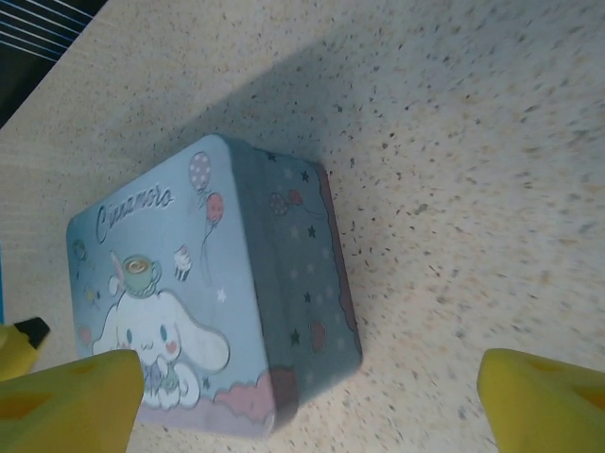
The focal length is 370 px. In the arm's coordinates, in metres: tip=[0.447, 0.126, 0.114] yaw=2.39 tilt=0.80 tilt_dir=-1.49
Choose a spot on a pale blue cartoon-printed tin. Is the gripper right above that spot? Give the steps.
Pale blue cartoon-printed tin: pixel (206, 268)
Going straight down, the gripper lands at: (440, 310)
Error right in the image ≈ -0.076 m
Error up in the image ≈ 0.021 m
Image right, in the arm's axes = (cos(yaw), sin(yaw)) = (cos(2.39), sin(2.39)) = (-0.731, 0.683)
Image up, in the arm's axes = (-sin(yaw), cos(yaw)) = (-0.683, -0.731)
Move = error right * image right + error up * image up = -0.076 * (-0.731, 0.683) + 0.021 * (-0.683, -0.731) = (0.041, -0.067) m
Goal = tip + move = (0.447, 0.126) + (0.041, -0.067) = (0.488, 0.059) m
Length of the move = sqrt(0.041^2 + (-0.067)^2) = 0.079 m
Lined up (within 0.02 m)? 0.079 >= 0.02, so no
